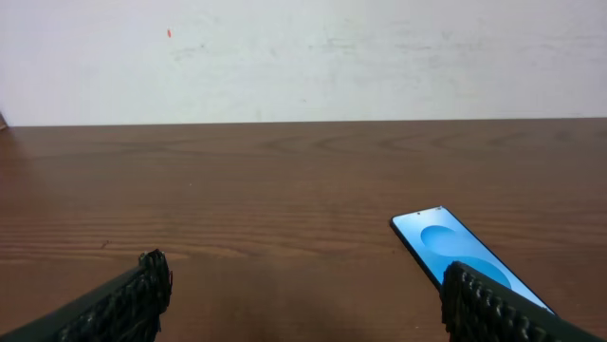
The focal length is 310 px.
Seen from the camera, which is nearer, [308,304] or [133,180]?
[308,304]

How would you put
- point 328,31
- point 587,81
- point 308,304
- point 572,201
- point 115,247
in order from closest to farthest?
point 308,304 < point 115,247 < point 572,201 < point 328,31 < point 587,81

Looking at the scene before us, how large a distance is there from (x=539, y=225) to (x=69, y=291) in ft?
1.64

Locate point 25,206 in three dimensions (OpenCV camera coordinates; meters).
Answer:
(-0.360, 0.045, 0.392)

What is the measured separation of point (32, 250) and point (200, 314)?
21.6cm

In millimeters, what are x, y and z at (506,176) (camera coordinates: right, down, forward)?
(294, 7, 446)

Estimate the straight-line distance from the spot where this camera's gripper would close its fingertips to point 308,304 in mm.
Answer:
196

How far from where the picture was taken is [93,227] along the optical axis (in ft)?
1.17

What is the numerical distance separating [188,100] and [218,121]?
68 millimetres

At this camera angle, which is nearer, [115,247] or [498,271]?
[498,271]

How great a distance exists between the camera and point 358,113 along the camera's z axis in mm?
613

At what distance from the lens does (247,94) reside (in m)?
0.59

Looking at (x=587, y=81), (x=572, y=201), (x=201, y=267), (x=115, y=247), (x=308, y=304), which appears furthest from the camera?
(x=587, y=81)

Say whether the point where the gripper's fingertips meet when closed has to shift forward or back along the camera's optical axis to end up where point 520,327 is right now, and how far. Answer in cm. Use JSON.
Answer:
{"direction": "back", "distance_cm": 2.9}

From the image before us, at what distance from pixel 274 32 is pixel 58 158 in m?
0.42

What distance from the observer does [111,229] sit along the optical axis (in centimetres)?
35.5

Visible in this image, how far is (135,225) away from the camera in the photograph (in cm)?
36.1

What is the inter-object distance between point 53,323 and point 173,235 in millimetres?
307

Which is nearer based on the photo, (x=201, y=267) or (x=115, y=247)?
(x=201, y=267)

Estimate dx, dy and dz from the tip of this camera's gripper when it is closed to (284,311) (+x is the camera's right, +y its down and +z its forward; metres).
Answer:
(-0.018, 0.088, 0.172)

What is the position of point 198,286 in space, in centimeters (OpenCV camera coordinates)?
(-10.1, 10.8, 29.0)

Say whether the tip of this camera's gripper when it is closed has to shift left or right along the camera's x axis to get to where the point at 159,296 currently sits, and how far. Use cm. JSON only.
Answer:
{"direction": "left", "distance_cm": 4.5}

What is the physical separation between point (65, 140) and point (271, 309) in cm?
53.1

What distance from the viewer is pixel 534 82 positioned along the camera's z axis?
1.937 ft

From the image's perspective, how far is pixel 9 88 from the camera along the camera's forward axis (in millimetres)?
575

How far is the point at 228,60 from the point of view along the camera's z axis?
554 mm

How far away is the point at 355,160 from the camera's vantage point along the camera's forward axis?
1.608ft
